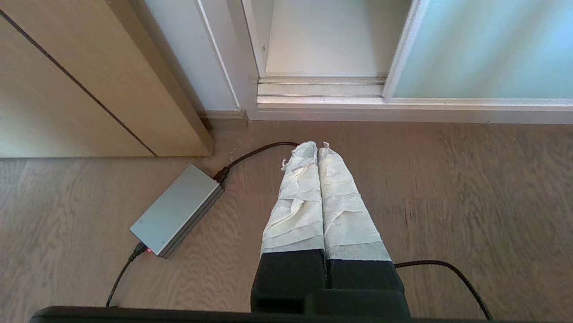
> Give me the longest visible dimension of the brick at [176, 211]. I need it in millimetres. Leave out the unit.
214
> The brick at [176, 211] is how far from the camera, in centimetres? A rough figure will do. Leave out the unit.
70
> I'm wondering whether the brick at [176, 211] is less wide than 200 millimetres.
yes
